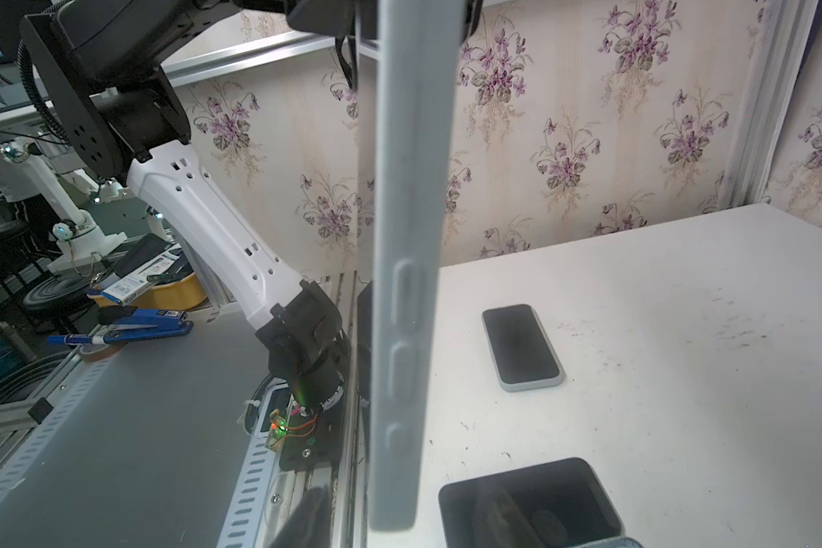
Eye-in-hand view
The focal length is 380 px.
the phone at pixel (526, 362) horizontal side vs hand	right
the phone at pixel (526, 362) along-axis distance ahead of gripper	13 in
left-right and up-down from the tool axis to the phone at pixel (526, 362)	right: 6 in / down: 8 in
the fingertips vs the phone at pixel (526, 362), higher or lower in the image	lower
